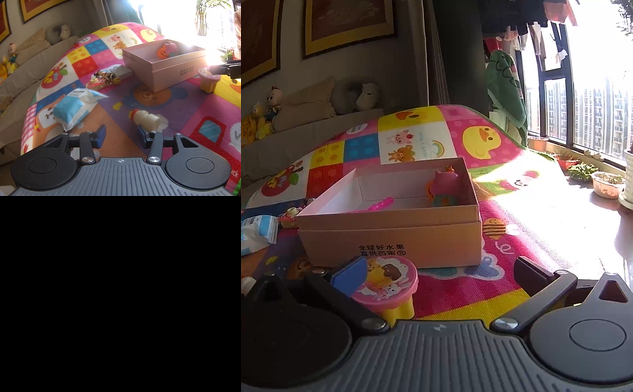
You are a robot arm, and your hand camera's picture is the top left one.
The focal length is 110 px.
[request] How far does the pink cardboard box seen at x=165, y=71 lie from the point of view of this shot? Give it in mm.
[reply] Roughly 215 millimeters from the viewpoint.
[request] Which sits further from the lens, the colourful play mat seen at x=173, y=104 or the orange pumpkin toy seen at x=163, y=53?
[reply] It would be the orange pumpkin toy.
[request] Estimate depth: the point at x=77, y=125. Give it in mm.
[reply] Close to 219 millimeters.
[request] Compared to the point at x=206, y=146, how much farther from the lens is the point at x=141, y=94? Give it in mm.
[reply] By about 134 millimeters.
